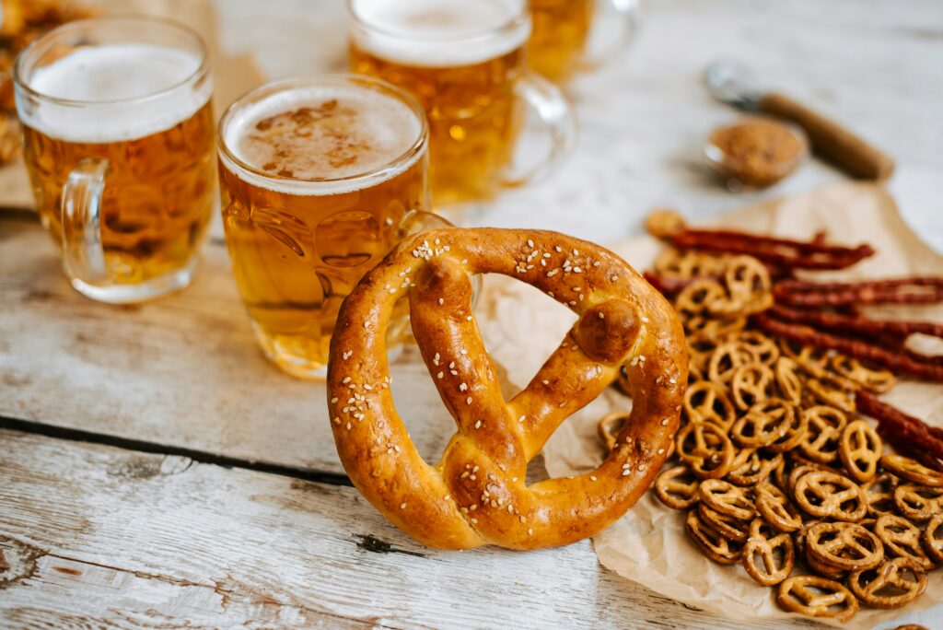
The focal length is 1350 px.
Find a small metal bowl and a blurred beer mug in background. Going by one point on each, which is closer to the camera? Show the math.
Small metal bowl: at (754, 157), depth ≈ 80.0 cm
Blurred beer mug in background: at (318, 203), depth ≈ 59.5 cm
Compare the depths: 59.5 < 80.0
Closer to the camera: blurred beer mug in background
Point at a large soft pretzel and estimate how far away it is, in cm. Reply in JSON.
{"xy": [477, 401], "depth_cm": 56.5}
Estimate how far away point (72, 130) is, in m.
0.638
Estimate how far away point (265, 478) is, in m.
0.617
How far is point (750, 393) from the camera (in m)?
0.645
